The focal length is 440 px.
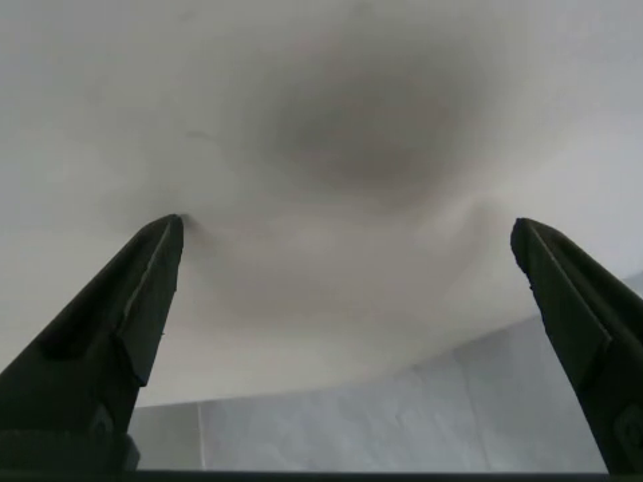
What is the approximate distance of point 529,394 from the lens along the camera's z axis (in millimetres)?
589

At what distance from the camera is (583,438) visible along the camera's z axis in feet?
1.794

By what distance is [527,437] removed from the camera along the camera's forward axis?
0.583 metres

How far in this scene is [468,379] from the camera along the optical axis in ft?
2.079

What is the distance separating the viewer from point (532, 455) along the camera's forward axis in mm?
575

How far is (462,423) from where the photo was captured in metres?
0.630

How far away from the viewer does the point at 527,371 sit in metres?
0.594
